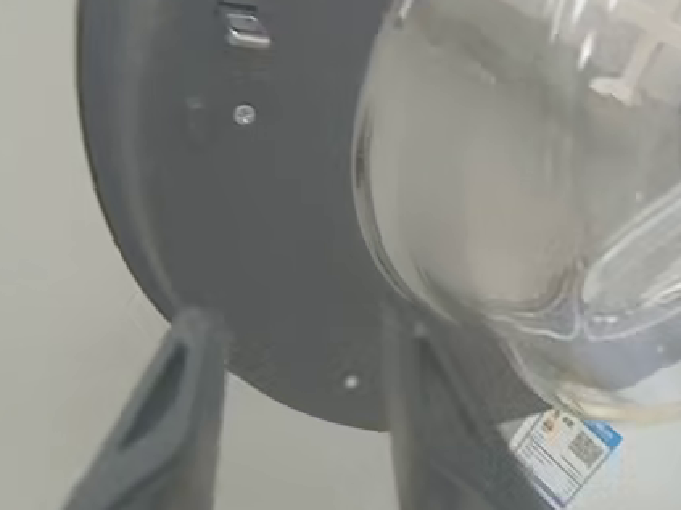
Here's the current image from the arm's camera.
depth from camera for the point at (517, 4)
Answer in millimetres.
228 mm
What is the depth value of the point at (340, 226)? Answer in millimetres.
304 mm
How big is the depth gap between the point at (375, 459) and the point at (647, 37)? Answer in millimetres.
435 mm
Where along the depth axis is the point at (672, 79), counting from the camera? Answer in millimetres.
229 mm
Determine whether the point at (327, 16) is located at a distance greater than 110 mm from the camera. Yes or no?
yes
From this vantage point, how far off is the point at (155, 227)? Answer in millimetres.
277 mm
